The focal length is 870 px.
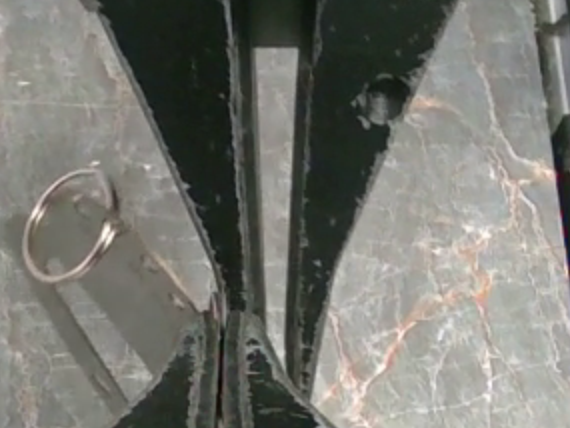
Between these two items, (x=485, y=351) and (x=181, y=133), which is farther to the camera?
(x=485, y=351)

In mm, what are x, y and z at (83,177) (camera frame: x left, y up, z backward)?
(91, 17, -386)

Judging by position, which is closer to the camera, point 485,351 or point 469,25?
point 485,351

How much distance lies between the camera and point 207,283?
14.46 inches

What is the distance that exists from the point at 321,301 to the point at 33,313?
0.709 ft

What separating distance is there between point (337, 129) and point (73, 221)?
0.256m

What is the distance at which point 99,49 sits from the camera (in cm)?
42.4

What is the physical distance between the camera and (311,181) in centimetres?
14.6

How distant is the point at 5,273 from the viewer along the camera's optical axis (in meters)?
0.357

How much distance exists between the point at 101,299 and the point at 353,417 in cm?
11.4

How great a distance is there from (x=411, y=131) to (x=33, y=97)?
0.182 meters

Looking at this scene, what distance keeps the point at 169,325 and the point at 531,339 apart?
154 mm

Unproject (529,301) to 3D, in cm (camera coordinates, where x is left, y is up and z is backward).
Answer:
(-10.6, -3.8, -38.5)

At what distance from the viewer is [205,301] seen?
365 mm

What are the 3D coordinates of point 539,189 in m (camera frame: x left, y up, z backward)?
(-0.119, 0.012, -0.416)

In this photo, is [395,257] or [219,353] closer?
[219,353]

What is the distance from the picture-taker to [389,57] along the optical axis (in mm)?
127

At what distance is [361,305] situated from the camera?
37.3 centimetres

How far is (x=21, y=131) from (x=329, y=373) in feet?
0.584

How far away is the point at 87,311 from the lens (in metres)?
0.354

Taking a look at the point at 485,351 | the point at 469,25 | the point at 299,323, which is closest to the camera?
the point at 299,323

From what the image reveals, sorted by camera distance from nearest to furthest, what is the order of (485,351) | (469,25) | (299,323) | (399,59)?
(399,59), (299,323), (485,351), (469,25)

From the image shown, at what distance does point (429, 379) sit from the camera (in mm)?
360
